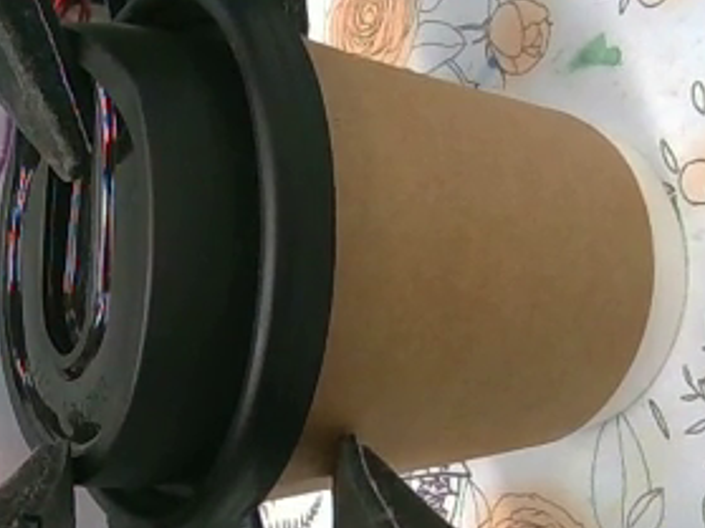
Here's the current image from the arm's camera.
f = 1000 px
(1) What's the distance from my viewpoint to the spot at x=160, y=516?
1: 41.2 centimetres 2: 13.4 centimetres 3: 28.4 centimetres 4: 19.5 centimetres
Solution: 2
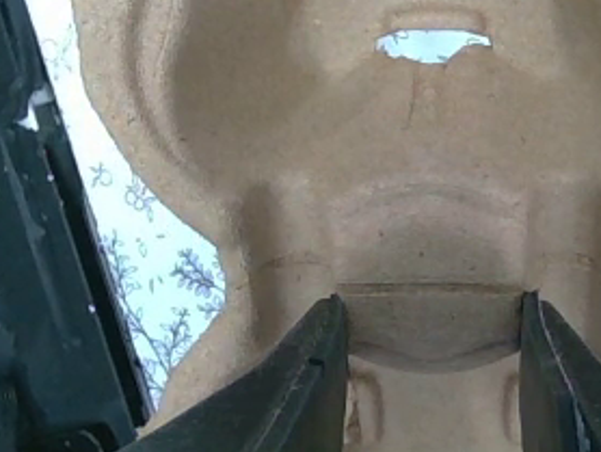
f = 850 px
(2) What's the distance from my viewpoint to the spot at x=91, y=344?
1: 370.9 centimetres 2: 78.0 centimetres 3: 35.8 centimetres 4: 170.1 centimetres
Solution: 3
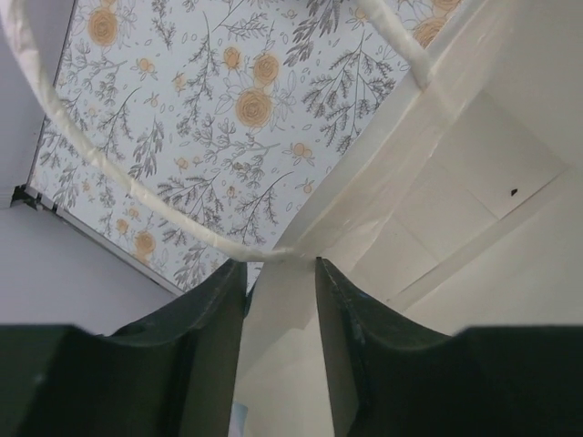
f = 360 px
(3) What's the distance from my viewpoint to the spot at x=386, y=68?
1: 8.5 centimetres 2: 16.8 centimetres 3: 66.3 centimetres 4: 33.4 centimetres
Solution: 4
